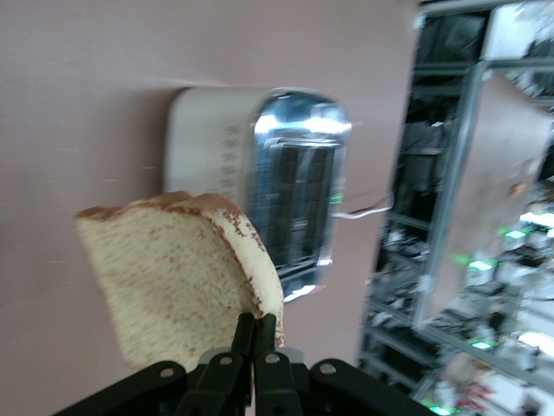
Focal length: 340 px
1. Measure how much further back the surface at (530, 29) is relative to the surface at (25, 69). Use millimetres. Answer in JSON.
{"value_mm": 1260}
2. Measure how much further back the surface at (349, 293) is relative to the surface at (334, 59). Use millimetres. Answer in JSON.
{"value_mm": 283}
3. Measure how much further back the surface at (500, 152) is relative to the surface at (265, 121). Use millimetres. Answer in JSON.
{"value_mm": 1443}
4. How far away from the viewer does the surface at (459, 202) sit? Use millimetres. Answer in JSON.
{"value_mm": 1451}
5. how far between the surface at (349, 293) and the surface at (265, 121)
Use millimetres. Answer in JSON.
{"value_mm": 711}
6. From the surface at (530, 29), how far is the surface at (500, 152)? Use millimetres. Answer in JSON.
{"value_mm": 579}
